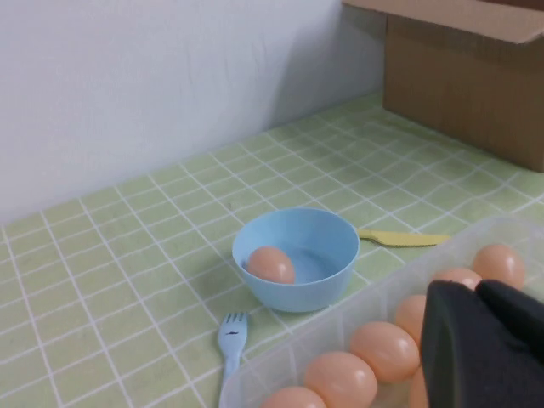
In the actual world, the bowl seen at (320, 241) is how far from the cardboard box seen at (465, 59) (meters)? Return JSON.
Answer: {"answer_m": 0.334}
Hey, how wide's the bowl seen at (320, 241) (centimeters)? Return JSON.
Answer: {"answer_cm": 11.5}
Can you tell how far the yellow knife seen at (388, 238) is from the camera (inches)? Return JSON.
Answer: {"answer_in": 22.2}
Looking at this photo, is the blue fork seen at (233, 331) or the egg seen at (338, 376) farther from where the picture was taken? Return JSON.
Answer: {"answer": "blue fork"}
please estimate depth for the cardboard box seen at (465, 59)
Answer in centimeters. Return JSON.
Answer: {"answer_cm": 67.9}
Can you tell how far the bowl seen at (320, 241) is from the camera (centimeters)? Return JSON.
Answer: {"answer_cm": 54.4}
